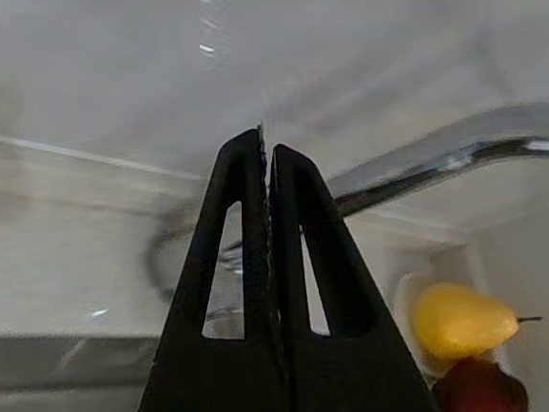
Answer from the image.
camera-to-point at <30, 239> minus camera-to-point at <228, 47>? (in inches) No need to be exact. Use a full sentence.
The range offset of the point at <30, 239> beyond the point at <228, 47> is 3 inches.
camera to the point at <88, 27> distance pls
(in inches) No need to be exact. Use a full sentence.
The point at <88, 27> appears at a camera distance of 11 inches.
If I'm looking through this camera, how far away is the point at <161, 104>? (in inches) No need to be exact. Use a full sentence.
The camera is separated from the point at <161, 104> by 14 inches.
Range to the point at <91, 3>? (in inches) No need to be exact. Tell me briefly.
The point at <91, 3> is at a depth of 10 inches.
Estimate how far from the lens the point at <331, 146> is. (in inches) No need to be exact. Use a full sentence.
The camera is separated from the point at <331, 146> by 18 inches.
